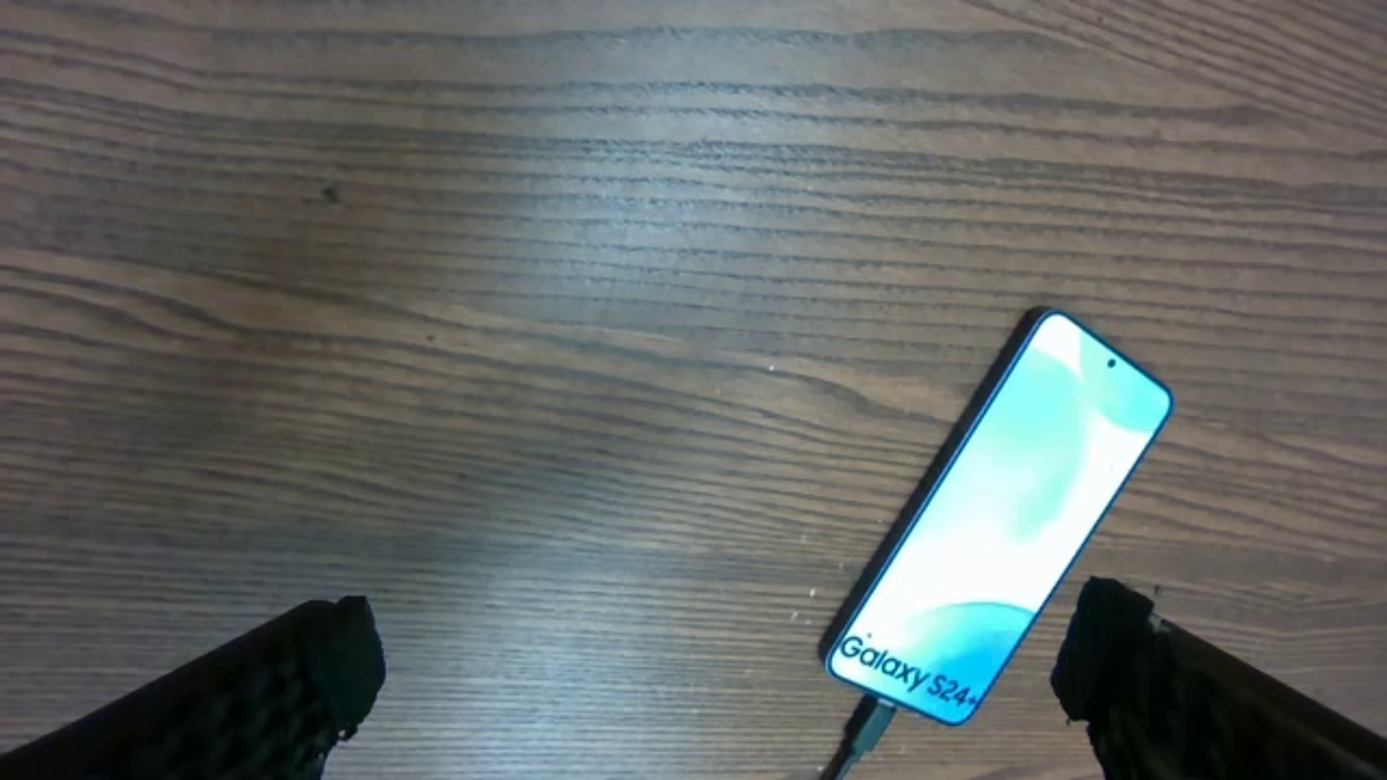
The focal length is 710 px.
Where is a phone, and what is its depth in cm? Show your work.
Location: (1067, 414)
Edges: (880, 699), (1110, 347)
Size in pixels = √((1110 − 880)² + (699 − 347)²) = 420 px
Real size ≈ 15.6 cm
Distance = focal length × real size ÷ size in pixels = 710 × 15.6 ÷ 420 = 26.4 cm
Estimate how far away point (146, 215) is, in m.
0.181
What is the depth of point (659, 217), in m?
0.213
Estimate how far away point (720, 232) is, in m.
0.219
